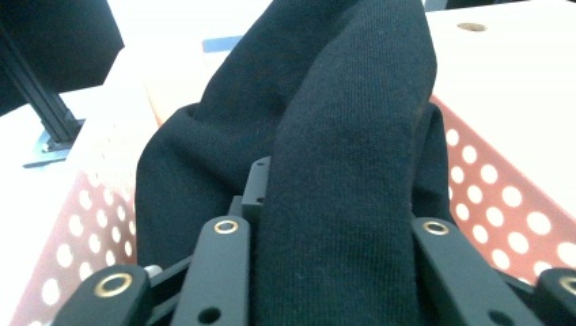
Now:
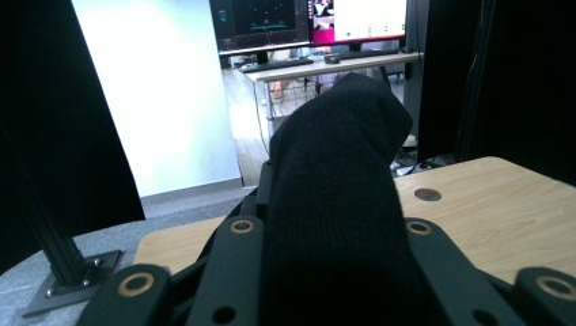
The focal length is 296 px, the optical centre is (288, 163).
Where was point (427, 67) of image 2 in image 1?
out of view
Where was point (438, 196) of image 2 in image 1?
[482, 28]
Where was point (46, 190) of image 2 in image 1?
[18, 33]
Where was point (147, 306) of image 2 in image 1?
on the gripper
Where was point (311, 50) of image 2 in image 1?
out of view
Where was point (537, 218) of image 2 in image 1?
out of view
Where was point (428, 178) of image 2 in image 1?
[473, 14]
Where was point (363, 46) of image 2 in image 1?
out of view
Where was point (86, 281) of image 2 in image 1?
hidden
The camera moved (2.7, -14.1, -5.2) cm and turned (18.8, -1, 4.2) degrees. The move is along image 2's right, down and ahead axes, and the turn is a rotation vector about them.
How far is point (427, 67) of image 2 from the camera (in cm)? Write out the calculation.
Match in image 1: out of view, so can't triangulate
Estimated depth ≈ 152.9 cm
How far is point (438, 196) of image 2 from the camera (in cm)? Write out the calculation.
Match in image 1: (482, 28)
Lens distortion: small
With the camera's turn undone = (482, 28) rotated by (-18.8, 1, -4.2) degrees = (465, 120)
Shift in y = 120 - 196 = -76 px
Pixels from centre = 120 - 163 = -43 px
Depth = (focal length · move down - pixels from centre · move ahead) / shift = (296 · (-14.1) - (-43) · (-5.2)) / (-76) = (-4173.6 - 223.6) / (-76) = -4397.2 / (-76) = 57.9 cm
